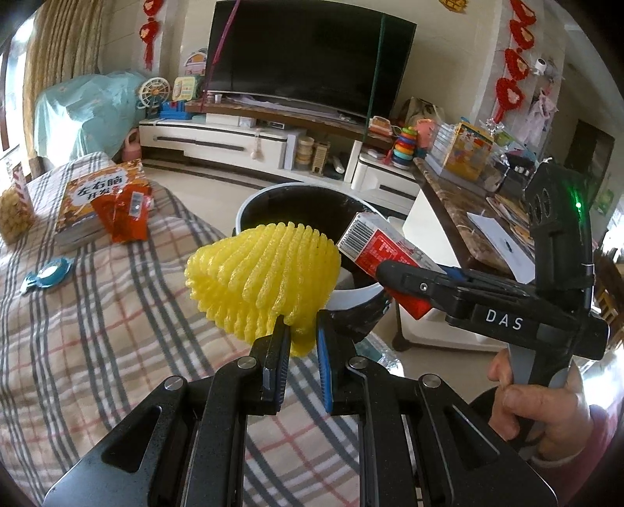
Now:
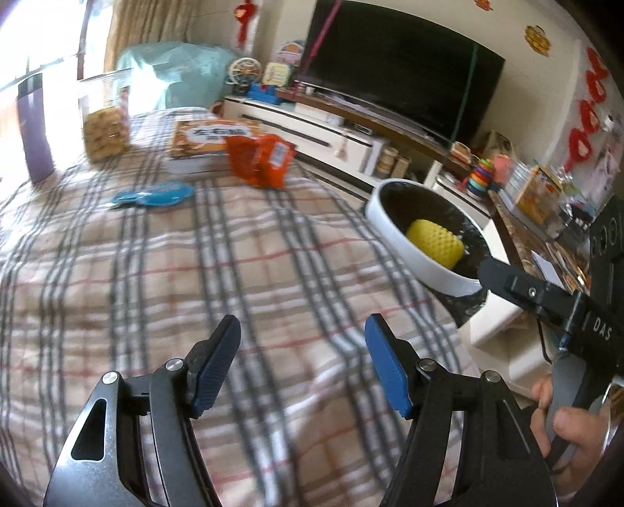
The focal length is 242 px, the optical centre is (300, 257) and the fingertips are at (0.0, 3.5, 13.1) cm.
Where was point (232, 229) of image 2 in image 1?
[101, 296]
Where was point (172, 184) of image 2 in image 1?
[57, 261]
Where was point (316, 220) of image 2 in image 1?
[169, 268]
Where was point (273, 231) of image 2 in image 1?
[130, 291]
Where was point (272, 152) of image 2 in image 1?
[130, 204]
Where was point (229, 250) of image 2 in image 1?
[101, 319]
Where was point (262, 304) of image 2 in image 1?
[129, 365]
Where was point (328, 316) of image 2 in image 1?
[185, 366]
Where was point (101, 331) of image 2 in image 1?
[36, 405]
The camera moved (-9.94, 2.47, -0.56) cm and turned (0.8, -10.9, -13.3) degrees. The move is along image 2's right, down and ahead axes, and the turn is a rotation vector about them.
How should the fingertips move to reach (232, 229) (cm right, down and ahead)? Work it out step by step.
Match in image 1: (101, 296)
Lens distortion: too large to triangulate
Estimated depth ≈ 21.2 cm
Right of the camera ≈ -6.2 cm
Down from the camera ≈ -2.5 cm
Offset = (right, down, depth) − fingertips = (-6.2, -2.5, 21.2) − (0.0, 3.5, 13.1) = (-6.2, -6.0, 8.1) cm
Is that point where the fingertips would close? no
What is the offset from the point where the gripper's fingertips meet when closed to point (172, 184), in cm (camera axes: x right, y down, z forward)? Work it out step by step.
Match in image 1: (57, 261)
Lens distortion: too large to triangulate
Estimated depth ≈ 21.9 cm
Right of the camera ≈ -13.4 cm
Down from the camera ≈ -7.6 cm
Offset = (right, down, depth) − fingertips = (-13.4, -7.6, 21.9) − (0.0, 3.5, 13.1) = (-13.4, -11.1, 8.8) cm
Is that point where the fingertips would close? no
